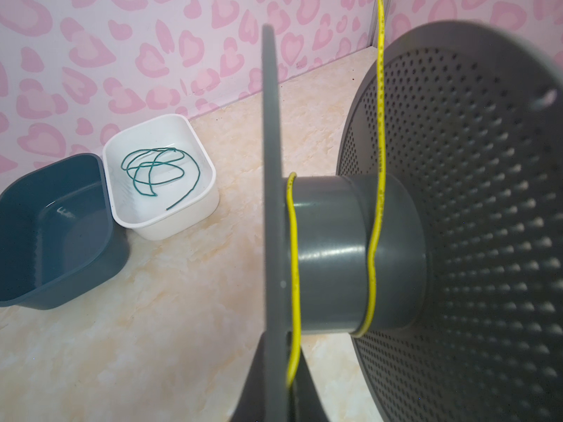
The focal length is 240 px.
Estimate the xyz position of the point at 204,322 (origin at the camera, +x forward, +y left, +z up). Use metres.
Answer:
(0.318, 0.104, -0.141)

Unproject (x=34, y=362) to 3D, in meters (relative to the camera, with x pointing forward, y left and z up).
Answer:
(0.304, 0.325, -0.186)

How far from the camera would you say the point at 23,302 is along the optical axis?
0.29 m

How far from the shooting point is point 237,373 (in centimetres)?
28.4

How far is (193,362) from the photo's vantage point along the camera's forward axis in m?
0.29

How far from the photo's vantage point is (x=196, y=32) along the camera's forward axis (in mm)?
507

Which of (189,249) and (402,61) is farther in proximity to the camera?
(189,249)

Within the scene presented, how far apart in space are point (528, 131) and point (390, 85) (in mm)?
71

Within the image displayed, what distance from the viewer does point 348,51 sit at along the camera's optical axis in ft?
2.45

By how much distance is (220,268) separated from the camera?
36.0cm

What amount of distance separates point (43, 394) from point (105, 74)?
1.665 feet

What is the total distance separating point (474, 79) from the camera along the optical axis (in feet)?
0.26

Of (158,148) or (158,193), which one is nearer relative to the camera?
(158,193)

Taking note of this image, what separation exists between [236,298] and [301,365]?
0.28 m

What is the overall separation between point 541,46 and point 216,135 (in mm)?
685

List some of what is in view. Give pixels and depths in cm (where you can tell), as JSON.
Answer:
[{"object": "white tub", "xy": [167, 227], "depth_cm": 36.7}, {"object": "green cable", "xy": [148, 166]}, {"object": "spool", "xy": [328, 251]}]

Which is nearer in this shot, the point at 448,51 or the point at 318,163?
the point at 448,51

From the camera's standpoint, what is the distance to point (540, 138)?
5.9 cm
